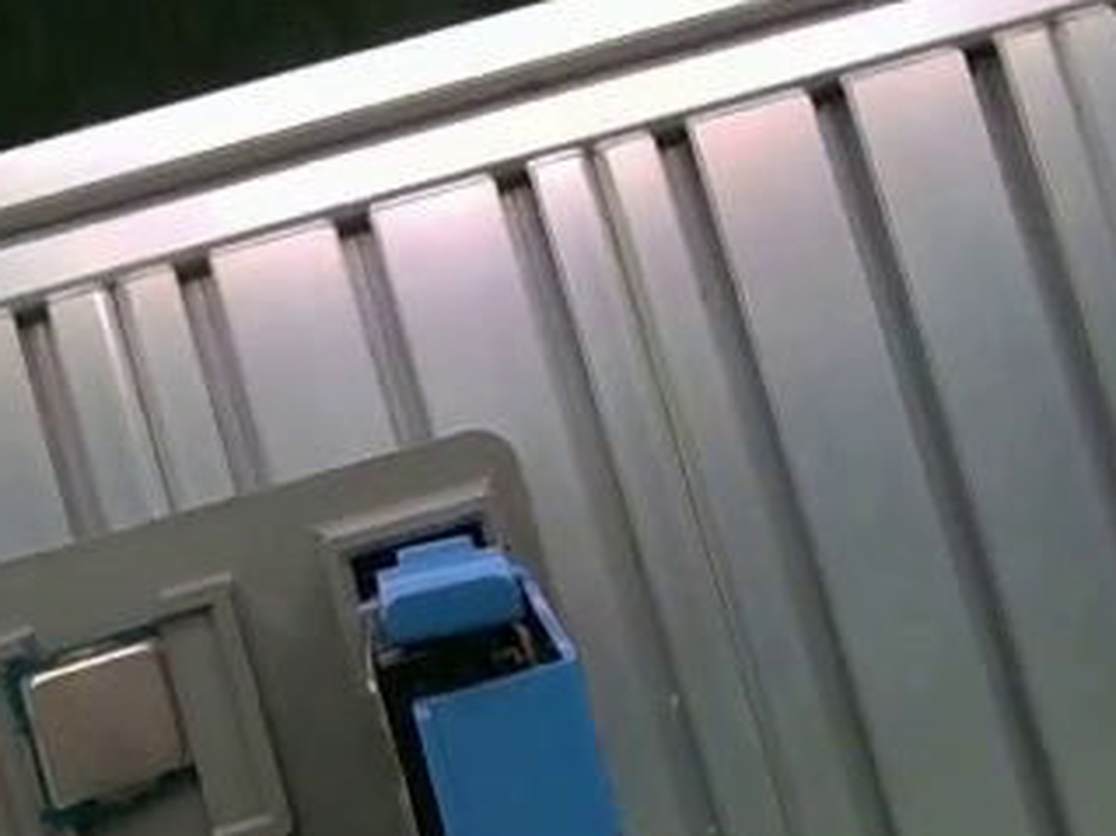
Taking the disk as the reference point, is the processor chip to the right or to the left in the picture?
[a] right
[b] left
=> [b]
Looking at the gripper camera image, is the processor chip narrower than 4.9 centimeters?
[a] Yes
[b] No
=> [a]
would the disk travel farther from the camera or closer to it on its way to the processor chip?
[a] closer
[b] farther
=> [b]
